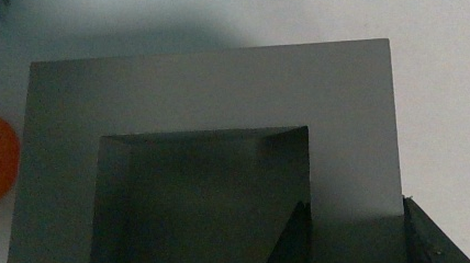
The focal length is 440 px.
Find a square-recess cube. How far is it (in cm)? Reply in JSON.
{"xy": [167, 166], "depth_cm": 11.2}
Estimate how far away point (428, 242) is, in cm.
8.1
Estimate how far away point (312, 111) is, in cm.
9.5
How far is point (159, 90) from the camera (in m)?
0.099
